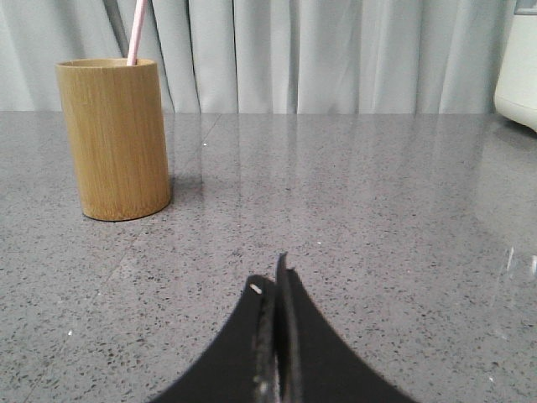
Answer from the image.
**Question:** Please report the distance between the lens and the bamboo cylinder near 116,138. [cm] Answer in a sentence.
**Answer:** The bamboo cylinder near 116,138 appears at a camera distance of 33.6 cm.

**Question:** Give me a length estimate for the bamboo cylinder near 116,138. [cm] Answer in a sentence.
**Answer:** Taking its longest dimension, the bamboo cylinder near 116,138 measures about 14.9 cm.

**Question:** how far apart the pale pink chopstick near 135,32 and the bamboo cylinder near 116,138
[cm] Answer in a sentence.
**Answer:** The distance separating the pale pink chopstick near 135,32 and the bamboo cylinder near 116,138 is roughly 11.3 cm.

